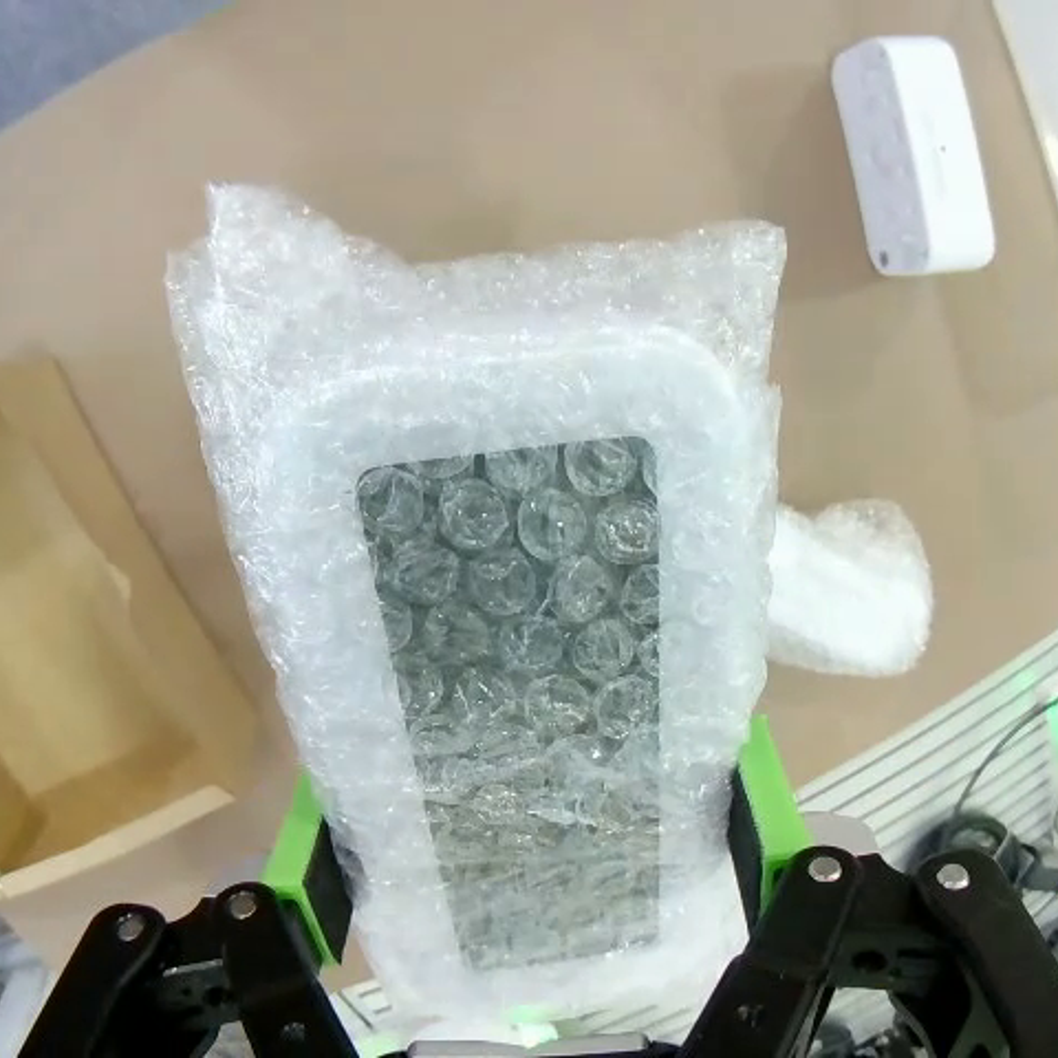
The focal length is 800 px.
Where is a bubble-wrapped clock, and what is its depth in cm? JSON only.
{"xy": [494, 468], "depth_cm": 10.1}
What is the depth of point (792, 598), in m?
0.40
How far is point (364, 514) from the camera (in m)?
0.10
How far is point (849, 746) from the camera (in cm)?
52.7
